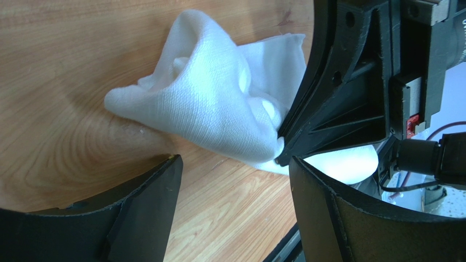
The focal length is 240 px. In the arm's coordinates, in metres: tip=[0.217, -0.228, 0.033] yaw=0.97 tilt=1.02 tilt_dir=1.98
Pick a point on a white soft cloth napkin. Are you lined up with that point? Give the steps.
White soft cloth napkin: at (214, 97)
Where the gripper would land if lowered straight down: (209, 157)
Offset right in the picture ≈ -0.022 m (measured parallel to the ground, though from here the point appears right of the landing spot)
Offset up in the picture ≈ 0.039 m
Picture right, in the arm's axes = (cos(yaw), sin(yaw)) = (cos(0.97), sin(0.97)) = (0.565, 0.825)
Picture up, in the arm's axes = (-sin(yaw), cos(yaw)) = (-0.825, 0.565)
Move = offset right × picture right + offset up × picture up = -0.022 × (0.565, 0.825) + 0.039 × (-0.825, 0.565) = (-0.045, 0.004) m
New position = tip + move = (0.217, -0.228) + (-0.045, 0.004) = (0.172, -0.224) m
Distance to move = √((-0.045)² + 0.004²) = 0.045 m
Lined up (within 0.02 m)? 0.045 ≥ 0.02, so no
